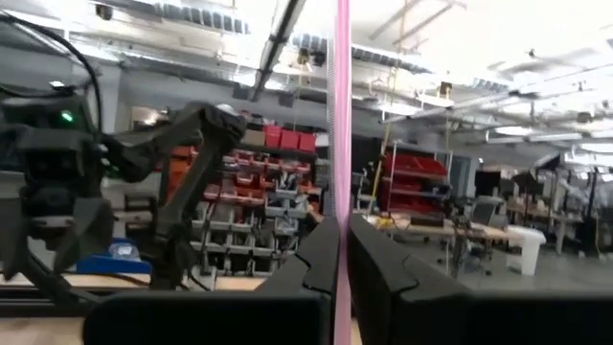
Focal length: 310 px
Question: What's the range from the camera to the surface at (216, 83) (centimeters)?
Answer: 477.8 cm

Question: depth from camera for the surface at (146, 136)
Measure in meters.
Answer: 0.458 m

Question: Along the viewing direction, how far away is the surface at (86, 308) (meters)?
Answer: 0.495 m

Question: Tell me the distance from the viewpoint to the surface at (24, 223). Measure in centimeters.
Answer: 27.5 cm

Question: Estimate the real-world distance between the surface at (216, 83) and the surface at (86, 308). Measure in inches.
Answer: 184.9 in

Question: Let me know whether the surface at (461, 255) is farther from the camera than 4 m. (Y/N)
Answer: N

